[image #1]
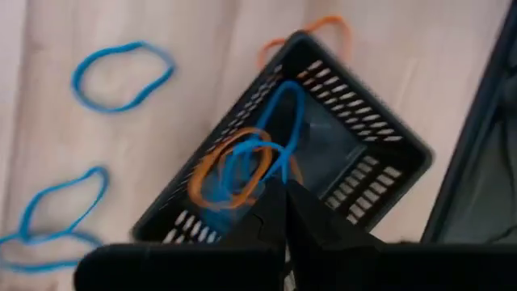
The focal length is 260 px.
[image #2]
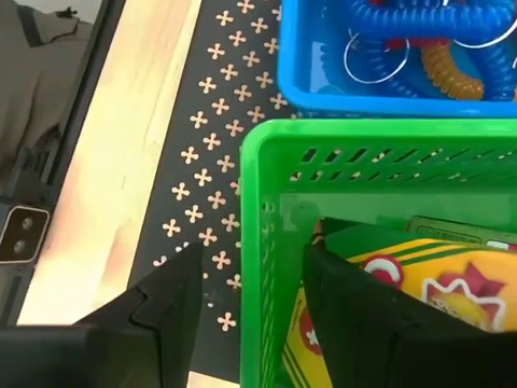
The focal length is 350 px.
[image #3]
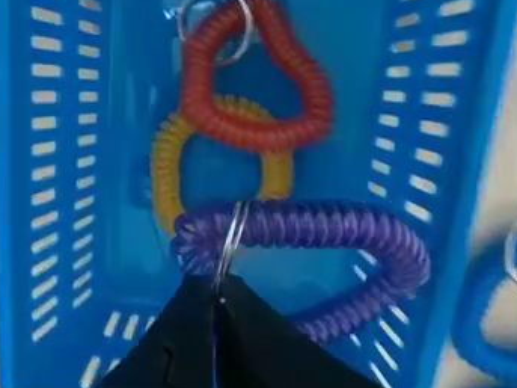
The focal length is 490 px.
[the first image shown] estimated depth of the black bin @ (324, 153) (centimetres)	20.1
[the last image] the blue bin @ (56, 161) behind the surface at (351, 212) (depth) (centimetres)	2.4
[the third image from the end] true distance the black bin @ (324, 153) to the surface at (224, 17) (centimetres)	12.2
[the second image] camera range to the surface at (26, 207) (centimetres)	23.6
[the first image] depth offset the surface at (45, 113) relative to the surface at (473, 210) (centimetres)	-3.3
